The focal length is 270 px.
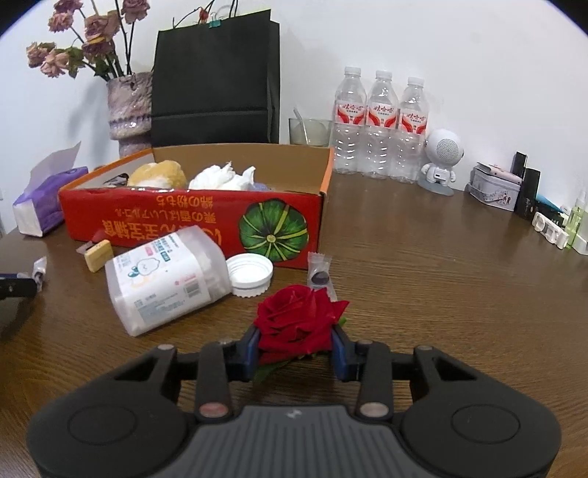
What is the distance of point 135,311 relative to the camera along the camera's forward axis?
0.152 m

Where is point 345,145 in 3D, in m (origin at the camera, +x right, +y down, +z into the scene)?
(0.099, -0.238, 0.500)

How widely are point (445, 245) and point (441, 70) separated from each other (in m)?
0.422

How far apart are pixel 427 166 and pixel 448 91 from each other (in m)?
0.188

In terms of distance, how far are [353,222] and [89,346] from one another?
310mm

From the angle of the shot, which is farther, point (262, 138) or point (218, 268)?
point (262, 138)

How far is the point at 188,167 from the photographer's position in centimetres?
43.5

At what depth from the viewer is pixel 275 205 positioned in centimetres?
20.8

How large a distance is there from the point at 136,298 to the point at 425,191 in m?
0.515

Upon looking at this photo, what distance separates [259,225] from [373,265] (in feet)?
0.378

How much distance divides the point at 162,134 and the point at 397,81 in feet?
1.634

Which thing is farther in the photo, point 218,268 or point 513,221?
point 513,221

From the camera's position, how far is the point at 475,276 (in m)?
0.248

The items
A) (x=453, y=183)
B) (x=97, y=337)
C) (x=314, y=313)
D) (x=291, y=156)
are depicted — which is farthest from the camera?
(x=453, y=183)

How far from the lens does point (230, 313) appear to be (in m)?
0.196

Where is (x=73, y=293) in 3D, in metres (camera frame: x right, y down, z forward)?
(-0.212, 0.027, 0.197)

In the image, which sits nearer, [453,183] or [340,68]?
[340,68]

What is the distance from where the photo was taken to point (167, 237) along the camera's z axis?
0.654 ft

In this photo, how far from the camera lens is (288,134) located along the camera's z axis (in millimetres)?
548

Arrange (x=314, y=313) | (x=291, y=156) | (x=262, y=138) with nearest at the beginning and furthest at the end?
(x=314, y=313) < (x=291, y=156) < (x=262, y=138)

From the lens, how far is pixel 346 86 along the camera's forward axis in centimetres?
44.3

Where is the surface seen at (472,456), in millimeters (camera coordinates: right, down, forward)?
(34, 37, 35)

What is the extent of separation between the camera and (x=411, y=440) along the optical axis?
0.044m
